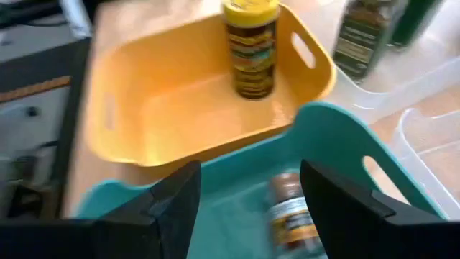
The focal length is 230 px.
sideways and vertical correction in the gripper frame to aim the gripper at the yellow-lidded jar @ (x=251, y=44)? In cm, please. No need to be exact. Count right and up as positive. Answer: (1, 5)
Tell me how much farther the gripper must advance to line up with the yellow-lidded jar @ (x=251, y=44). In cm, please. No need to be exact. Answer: 14
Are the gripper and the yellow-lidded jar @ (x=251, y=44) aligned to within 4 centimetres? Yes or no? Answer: No.
